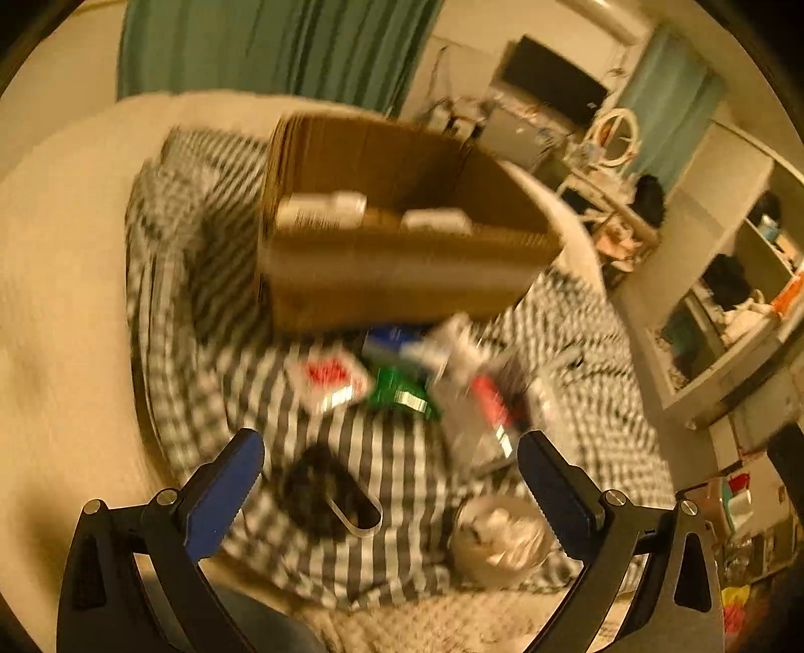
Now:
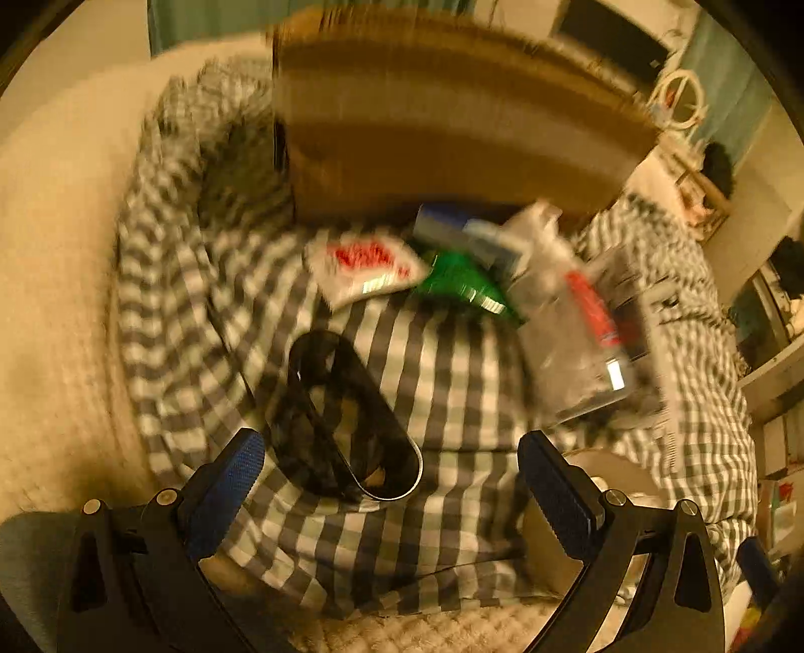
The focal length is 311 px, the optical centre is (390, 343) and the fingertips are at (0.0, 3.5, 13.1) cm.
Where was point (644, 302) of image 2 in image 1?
[536, 384]
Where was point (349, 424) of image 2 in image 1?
[331, 490]
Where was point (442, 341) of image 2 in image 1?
[385, 431]
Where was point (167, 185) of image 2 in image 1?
[166, 305]
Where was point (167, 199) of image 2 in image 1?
[168, 317]
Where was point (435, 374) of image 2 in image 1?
[383, 453]
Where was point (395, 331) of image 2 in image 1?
[354, 428]
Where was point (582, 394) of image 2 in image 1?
[483, 459]
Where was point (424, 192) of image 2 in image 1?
[370, 317]
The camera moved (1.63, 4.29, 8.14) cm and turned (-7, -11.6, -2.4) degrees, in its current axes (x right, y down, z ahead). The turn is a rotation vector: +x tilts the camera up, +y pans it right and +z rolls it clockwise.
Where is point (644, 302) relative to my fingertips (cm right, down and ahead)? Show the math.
Same point in image 1: (536, 384)
Lens distortion: too large to triangulate
Estimated depth ≈ 14.3 cm
Right of the camera ≈ 15.8 cm
Down from the camera ≈ -2.6 cm
Offset = (right, down, depth) - fingertips = (15.8, -2.6, 14.3) - (0.0, 3.5, 13.1) = (15.8, -6.1, 1.2) cm
Between the fingers? no
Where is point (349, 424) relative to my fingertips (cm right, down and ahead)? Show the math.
Same point in image 1: (331, 490)
Lens distortion: too large to triangulate
Estimated depth ≈ 14.0 cm
Right of the camera ≈ -1.9 cm
Down from the camera ≈ 3.8 cm
Offset = (right, down, depth) - fingertips = (-1.9, 3.8, 14.0) - (0.0, 3.5, 13.1) = (-1.9, 0.3, 0.9) cm
Between the fingers? maybe
